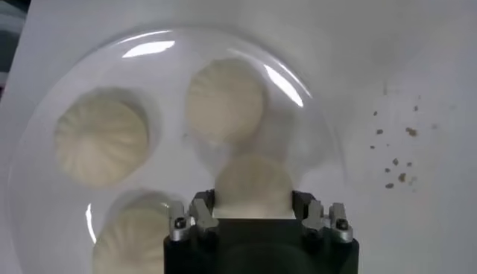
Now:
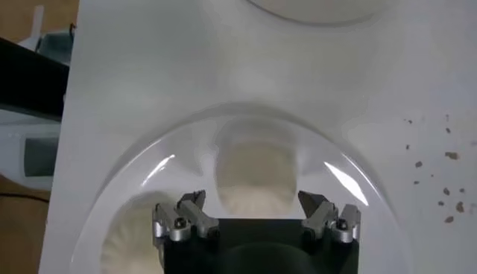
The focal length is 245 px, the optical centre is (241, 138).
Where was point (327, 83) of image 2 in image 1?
[317, 34]
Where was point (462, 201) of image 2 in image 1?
[406, 173]
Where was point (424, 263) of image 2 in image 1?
[356, 217]
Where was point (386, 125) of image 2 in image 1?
[361, 89]
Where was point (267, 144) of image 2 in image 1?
[242, 75]
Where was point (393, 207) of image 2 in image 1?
[345, 164]
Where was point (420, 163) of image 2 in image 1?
[381, 131]
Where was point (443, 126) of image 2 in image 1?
[413, 103]
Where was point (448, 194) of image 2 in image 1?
[396, 164]
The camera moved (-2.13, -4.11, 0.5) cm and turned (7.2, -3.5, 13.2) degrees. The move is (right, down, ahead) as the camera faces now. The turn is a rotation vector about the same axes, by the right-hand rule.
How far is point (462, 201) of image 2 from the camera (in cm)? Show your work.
In image 1: (406, 173)
Lens distortion: small
Corrected for the turn = (406, 173) rotated by (-7.2, 3.5, -13.2) degrees = (439, 164)
Disparity in y = 164 - 201 = -37 px
Pixels from centre = 164 - 138 = 26 px
Depth = (focal length * move down - pixels from centre * move ahead) / disparity = (245 * (-4.11) - 26 * 0.5) / (-37) = (-1006.95 - 13) / (-37) = -1019.95 / (-37) = 27.6 cm
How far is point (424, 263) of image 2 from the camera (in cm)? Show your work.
In image 1: (356, 217)
Lens distortion: small
Corrected for the turn = (356, 217) rotated by (-7.2, 3.5, -13.2) degrees = (400, 223)
Disparity in y = 223 - 263 = -40 px
Pixels from centre = 223 - 138 = 85 px
Depth = (focal length * move down - pixels from centre * move ahead) / disparity = (245 * (-4.11) - 85 * 0.5) / (-40) = (-1006.95 - 42.5) / (-40) = -1049.45 / (-40) = 26.2 cm
